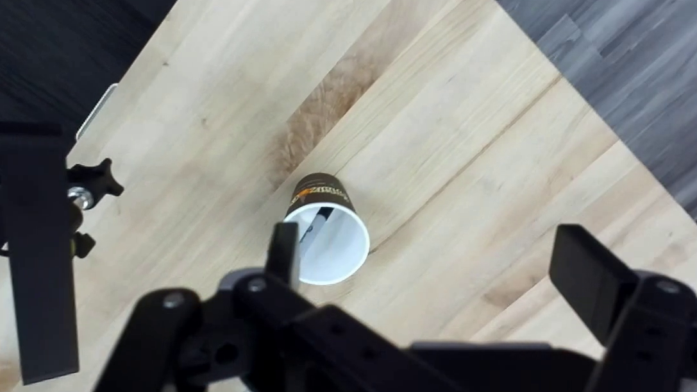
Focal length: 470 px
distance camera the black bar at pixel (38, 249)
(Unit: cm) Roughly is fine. around 28 cm
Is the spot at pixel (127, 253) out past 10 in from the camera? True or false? true
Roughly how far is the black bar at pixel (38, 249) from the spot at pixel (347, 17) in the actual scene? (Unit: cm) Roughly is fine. around 33 cm
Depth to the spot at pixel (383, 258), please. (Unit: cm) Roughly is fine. around 59 cm
